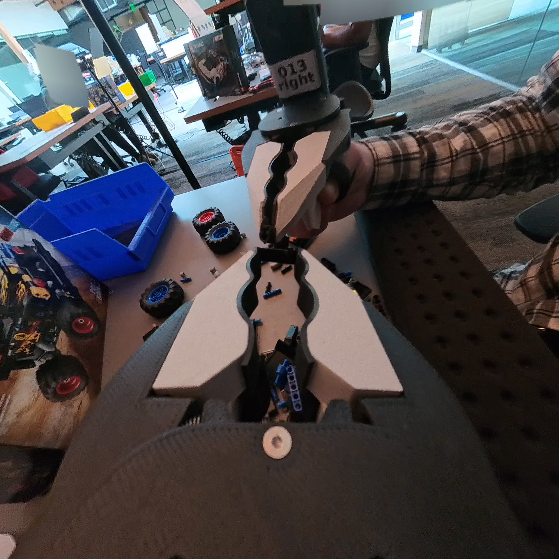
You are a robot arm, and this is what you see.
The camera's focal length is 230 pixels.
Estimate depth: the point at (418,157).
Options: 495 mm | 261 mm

261 mm

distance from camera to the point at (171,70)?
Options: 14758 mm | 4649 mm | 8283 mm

4649 mm

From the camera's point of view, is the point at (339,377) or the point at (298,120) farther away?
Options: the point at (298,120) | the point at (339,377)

the point at (298,120)

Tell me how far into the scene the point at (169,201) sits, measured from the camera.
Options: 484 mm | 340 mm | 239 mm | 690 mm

484 mm

